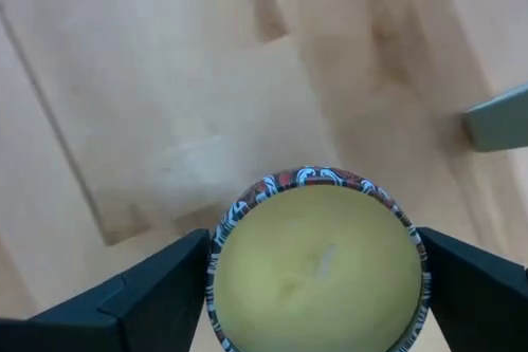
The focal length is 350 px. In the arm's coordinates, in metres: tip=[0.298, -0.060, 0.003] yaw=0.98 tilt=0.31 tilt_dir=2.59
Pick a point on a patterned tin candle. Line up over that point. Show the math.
Patterned tin candle: at (319, 277)
Where the gripper would land: (320, 247)
Error right in the image ≈ -0.002 m
Error up in the image ≈ -0.006 m
Image right, in the arm's axes = (cos(yaw), sin(yaw)) = (cos(0.98), sin(0.98)) = (0.557, 0.830)
Image up, in the arm's axes = (-sin(yaw), cos(yaw)) = (-0.830, 0.557)
Move = error right × image right + error up × image up = -0.002 × (0.557, 0.830) + (-0.006) × (-0.830, 0.557) = (0.004, -0.005) m
Goal = tip + move = (0.298, -0.060) + (0.004, -0.005) = (0.302, -0.065) m
Length of the move = √(0.004² + (-0.005)²) = 0.006 m
Lined up before moving (within 0.02 m)? 0.006 < 0.02, so yes
